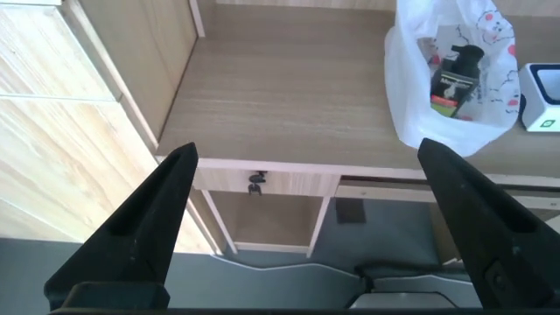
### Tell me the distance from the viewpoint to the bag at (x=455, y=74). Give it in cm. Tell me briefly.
The camera is separated from the bag at (x=455, y=74) by 45.9 cm.

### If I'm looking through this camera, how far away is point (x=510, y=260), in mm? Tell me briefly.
From the viewpoint of this photo, point (x=510, y=260) is 77 mm away.

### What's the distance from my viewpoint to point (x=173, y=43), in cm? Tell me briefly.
The z-distance from the camera to point (x=173, y=43) is 54.1 cm.

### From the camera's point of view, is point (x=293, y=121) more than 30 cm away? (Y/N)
Y

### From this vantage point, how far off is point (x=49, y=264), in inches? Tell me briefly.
Point (x=49, y=264) is at a depth of 44.0 in.

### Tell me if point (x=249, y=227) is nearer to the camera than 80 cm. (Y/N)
N

